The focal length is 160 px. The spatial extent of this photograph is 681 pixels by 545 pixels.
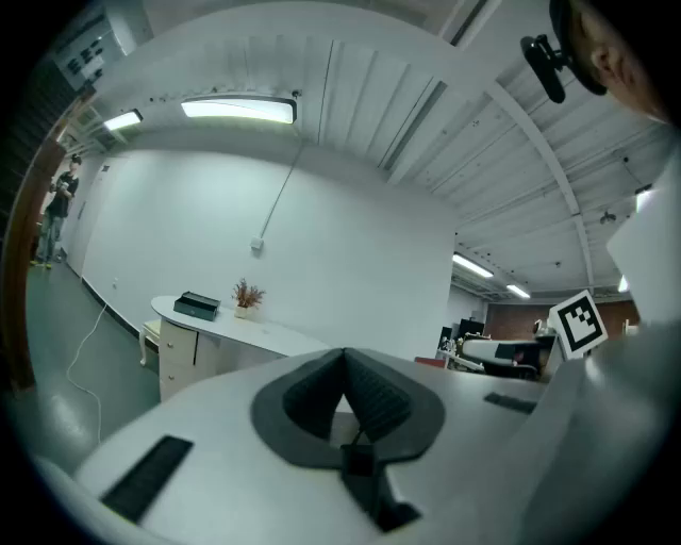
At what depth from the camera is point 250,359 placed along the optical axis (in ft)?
2.13

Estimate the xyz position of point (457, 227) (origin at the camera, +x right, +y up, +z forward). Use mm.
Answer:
(1870, 708, 2219)

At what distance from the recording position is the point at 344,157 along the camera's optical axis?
1526 mm

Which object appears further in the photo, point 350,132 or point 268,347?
point 350,132

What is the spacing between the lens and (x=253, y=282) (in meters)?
1.21

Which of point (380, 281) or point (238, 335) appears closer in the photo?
point (238, 335)

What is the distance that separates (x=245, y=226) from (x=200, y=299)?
0.71m

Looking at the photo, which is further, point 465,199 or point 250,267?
point 465,199

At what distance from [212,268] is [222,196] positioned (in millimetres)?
691

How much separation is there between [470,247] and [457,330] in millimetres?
3180

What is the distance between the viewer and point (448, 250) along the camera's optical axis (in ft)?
5.41

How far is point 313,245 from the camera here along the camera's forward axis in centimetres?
134.7

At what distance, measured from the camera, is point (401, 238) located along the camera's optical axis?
153.0 centimetres

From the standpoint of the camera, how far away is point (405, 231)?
1553 mm

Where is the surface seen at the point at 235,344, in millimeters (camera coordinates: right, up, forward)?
(-500, -349, 645)

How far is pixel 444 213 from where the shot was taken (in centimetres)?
171.5

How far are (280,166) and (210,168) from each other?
2.557 feet
